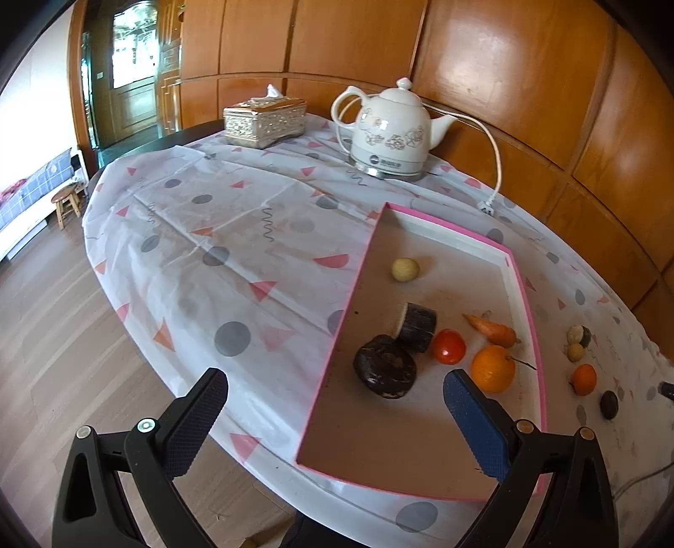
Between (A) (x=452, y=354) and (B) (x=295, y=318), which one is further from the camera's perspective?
(B) (x=295, y=318)

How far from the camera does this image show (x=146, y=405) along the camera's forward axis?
0.572 m

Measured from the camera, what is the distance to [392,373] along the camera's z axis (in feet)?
0.524

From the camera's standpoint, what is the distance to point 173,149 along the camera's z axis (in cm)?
45.9

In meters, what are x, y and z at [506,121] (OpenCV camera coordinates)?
(0.344, -0.347, 0.348)

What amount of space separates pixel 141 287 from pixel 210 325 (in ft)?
0.370

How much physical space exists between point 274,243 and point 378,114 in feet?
0.996

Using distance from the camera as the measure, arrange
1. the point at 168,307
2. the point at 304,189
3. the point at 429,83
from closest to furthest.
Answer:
the point at 168,307
the point at 304,189
the point at 429,83

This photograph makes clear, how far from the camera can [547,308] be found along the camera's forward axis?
28.3cm

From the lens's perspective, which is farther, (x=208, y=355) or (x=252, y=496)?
(x=252, y=496)

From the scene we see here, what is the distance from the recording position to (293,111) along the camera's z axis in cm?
48.0

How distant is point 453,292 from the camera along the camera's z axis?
0.260 m

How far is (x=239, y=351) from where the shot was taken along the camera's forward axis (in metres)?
0.189

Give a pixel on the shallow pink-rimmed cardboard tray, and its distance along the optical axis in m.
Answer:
[379,300], 0.239 m

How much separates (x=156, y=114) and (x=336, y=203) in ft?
8.973

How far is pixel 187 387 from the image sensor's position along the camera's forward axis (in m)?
0.185

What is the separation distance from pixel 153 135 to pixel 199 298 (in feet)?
11.802

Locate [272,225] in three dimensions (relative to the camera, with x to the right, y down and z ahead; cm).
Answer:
(-7.5, -8.1, 29.7)
